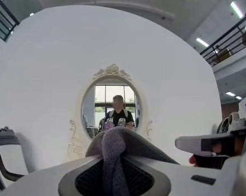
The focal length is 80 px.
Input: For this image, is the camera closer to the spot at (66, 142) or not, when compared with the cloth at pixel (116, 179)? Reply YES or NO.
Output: NO.
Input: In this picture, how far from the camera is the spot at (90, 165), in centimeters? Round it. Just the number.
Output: 6
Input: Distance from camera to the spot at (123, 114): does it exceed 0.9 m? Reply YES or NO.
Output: NO.
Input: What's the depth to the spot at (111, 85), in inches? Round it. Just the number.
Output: 27
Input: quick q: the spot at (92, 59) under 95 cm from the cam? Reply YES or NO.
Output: YES.
